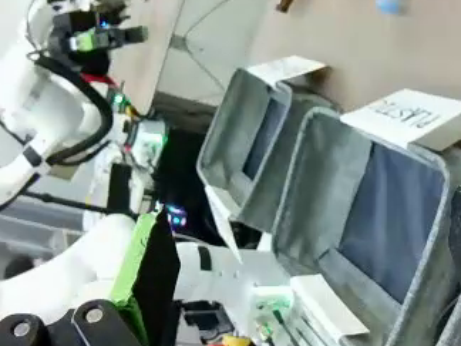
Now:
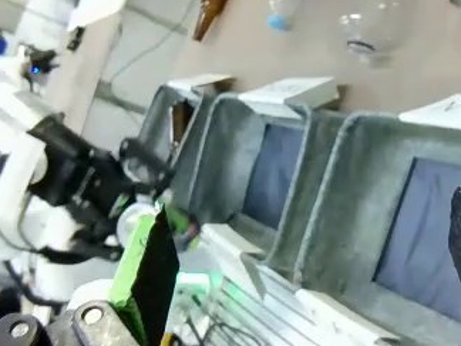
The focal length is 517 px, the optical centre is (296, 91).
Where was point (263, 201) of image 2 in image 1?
[368, 243]
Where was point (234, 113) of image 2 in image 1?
[331, 126]
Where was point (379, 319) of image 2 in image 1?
out of view
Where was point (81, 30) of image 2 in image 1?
out of view
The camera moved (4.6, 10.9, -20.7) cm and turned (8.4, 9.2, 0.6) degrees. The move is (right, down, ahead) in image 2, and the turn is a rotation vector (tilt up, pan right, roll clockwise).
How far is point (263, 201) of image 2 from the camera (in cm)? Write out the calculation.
Match in image 1: (368, 243)
Lens distortion: too large to triangulate
Estimated depth ≈ 81.4 cm
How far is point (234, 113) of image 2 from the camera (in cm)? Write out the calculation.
Match in image 1: (331, 126)
Lens distortion: small
Without the rotation = (331, 126) rotated by (-8.4, -9.2, -0.6) degrees = (248, 204)
Parallax in y = 204 - 113 = 91 px
Pixels from centre = 204 - 91 = 113 px
Depth = (focal length × move down - pixels from centre × move ahead) / parallax = (517 × 10.9 - 113 × (-20.7)) / 91 = (5635.3 - (-2339.1)) / 91 = 7974.4 / 91 = 87.6 cm
